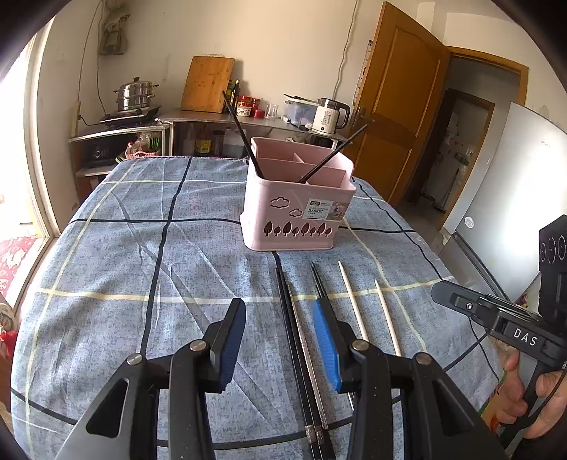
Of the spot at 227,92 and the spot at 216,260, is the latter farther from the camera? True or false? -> False.
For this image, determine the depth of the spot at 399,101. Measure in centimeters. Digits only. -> 116.8
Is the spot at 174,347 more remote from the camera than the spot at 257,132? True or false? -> False.
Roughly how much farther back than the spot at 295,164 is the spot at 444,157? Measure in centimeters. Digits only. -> 227.4
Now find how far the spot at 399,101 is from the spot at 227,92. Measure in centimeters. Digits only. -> 126.4
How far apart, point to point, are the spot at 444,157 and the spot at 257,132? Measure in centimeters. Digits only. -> 306.6
